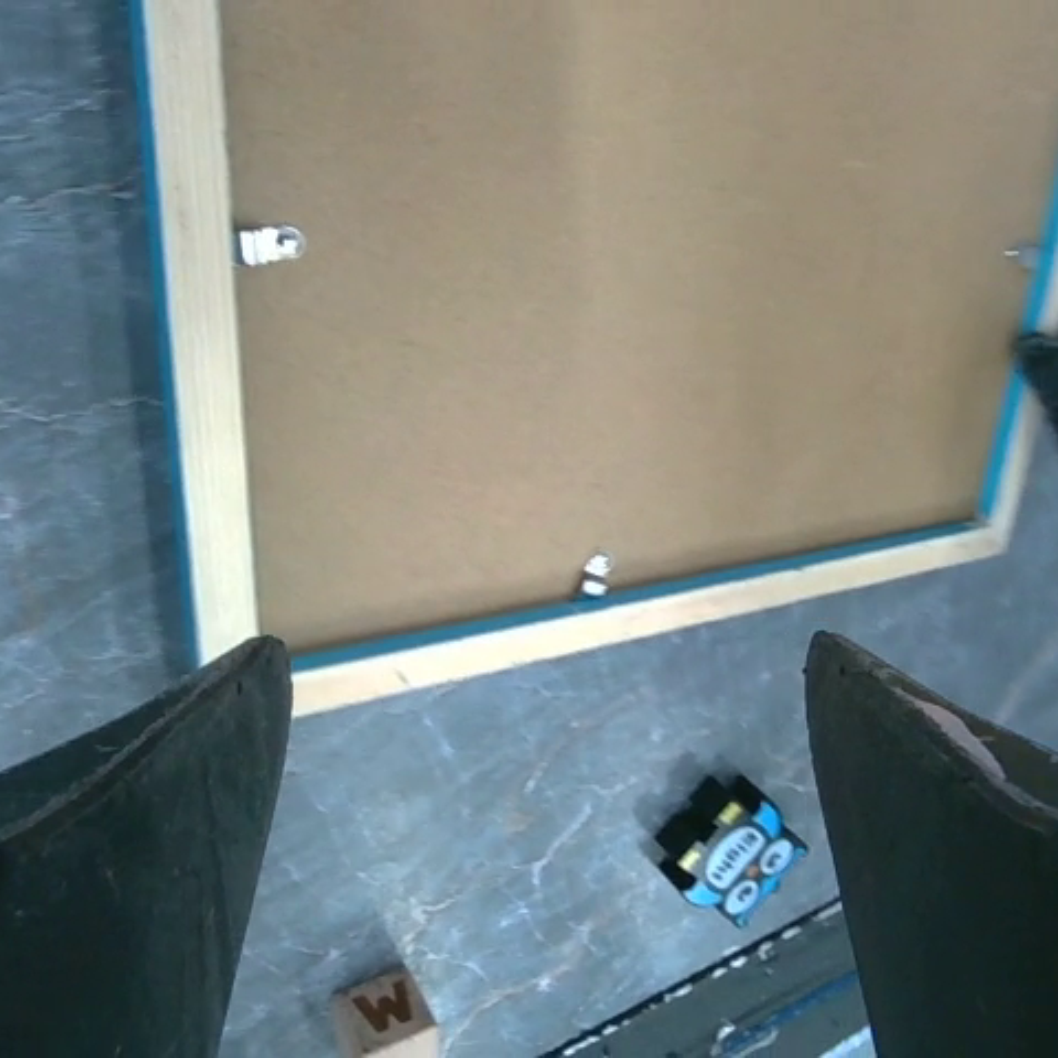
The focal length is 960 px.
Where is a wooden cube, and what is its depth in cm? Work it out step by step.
Position in the image: (382, 1015)
Edges: (333, 1012), (428, 1012)
Apparent size = 428 - 333 = 95 px
Real size ~ 3.4 cm
Depth = focal length * real size / apparent size = 960 * 3.4 / 95 = 34.4 cm
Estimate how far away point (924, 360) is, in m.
0.357
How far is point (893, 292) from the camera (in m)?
0.336
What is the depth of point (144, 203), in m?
0.220
